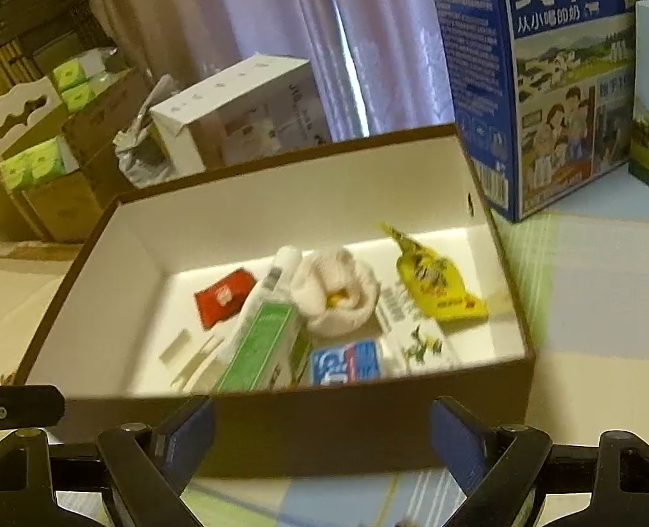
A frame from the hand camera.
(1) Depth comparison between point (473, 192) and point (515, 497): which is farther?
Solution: point (473, 192)
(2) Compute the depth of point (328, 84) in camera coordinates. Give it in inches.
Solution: 57.6
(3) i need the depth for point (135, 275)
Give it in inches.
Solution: 18.4
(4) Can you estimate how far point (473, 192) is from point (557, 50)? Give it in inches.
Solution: 6.1
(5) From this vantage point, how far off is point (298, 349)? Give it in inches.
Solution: 14.0
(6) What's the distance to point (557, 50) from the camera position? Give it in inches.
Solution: 13.7
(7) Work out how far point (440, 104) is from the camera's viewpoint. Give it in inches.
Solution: 53.3
